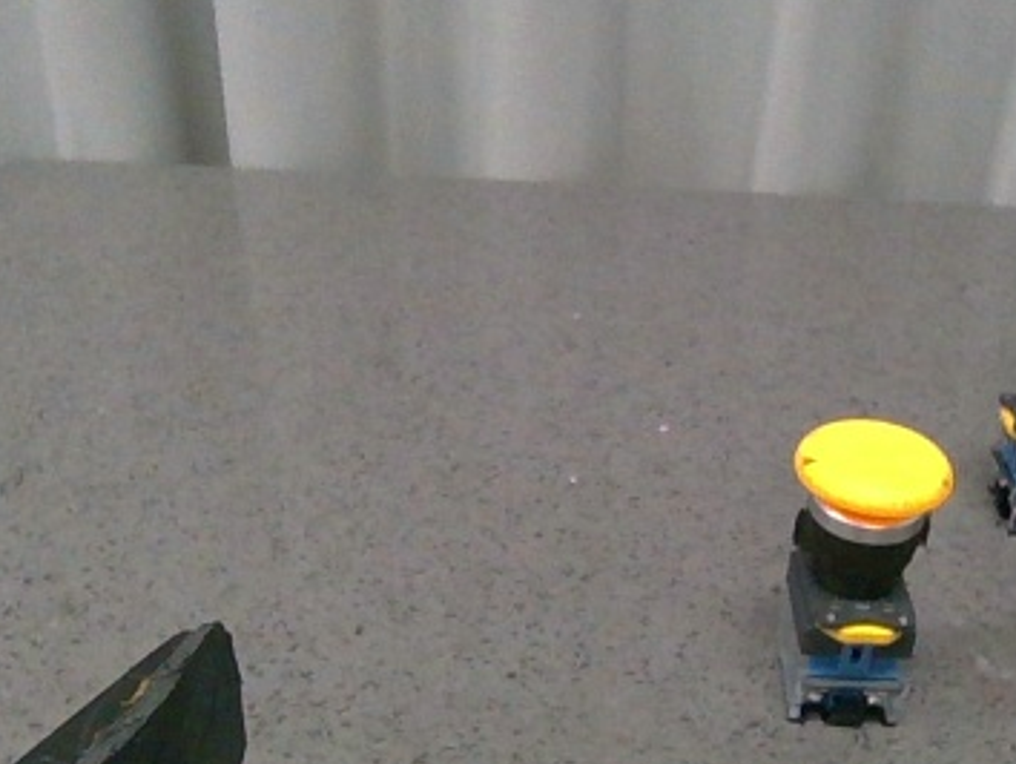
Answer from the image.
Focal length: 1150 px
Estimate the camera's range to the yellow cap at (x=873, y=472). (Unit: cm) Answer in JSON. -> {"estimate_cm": 27.9}
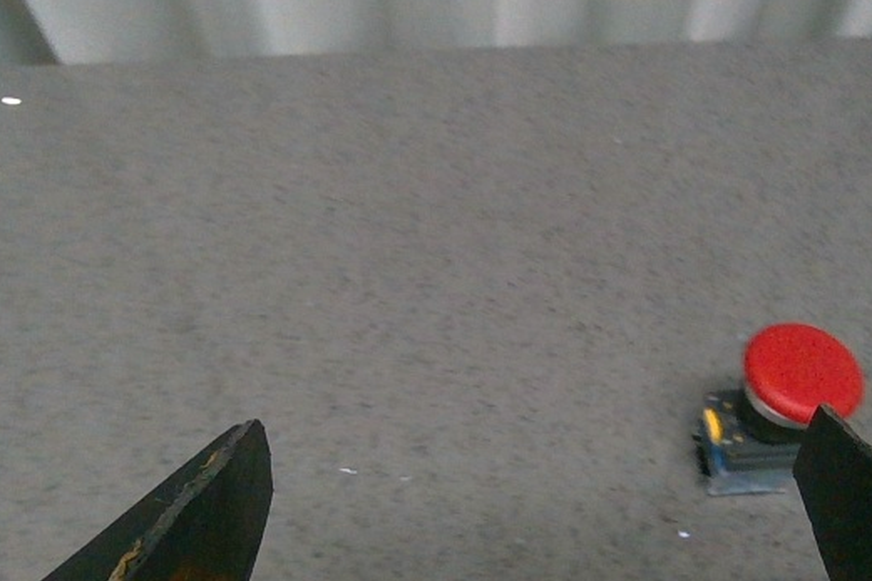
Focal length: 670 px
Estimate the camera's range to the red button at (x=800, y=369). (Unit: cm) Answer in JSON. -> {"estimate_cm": 21.9}
